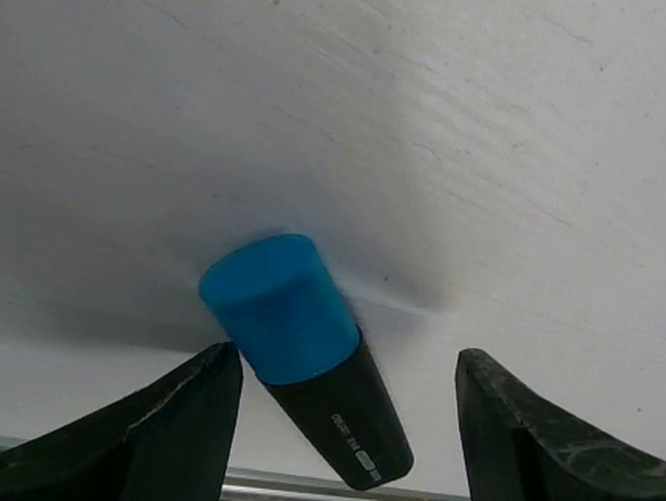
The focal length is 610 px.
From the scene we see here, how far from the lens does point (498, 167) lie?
0.131m

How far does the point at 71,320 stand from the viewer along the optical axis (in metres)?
0.138

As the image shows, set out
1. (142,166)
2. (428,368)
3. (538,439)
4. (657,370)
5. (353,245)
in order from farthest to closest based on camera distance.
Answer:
(657,370), (428,368), (353,245), (142,166), (538,439)

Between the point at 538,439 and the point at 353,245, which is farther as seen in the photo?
the point at 353,245

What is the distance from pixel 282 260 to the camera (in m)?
0.128

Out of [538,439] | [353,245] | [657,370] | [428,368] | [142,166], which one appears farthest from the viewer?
[657,370]

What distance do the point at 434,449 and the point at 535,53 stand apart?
140 mm

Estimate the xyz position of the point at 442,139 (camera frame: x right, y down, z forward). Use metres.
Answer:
(0.022, -0.022, 0.124)

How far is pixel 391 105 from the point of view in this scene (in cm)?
11.7

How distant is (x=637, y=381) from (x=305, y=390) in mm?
126

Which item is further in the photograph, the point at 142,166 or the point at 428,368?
the point at 428,368

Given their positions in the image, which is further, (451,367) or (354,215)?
(451,367)

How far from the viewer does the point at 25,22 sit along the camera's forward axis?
0.097 m

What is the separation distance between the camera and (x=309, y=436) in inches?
6.44

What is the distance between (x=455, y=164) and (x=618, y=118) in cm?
3.7

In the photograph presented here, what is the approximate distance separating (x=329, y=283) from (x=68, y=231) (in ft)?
0.178

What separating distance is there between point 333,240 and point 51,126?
59mm

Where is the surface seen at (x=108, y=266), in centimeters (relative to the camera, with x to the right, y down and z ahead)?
(-4.7, 0.4, 13.0)

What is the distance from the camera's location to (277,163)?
0.398ft

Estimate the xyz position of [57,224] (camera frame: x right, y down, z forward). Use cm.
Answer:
(-5.4, -0.5, 12.2)

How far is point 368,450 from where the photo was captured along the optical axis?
172mm

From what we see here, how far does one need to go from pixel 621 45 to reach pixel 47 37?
10.3cm

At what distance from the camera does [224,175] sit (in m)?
0.121
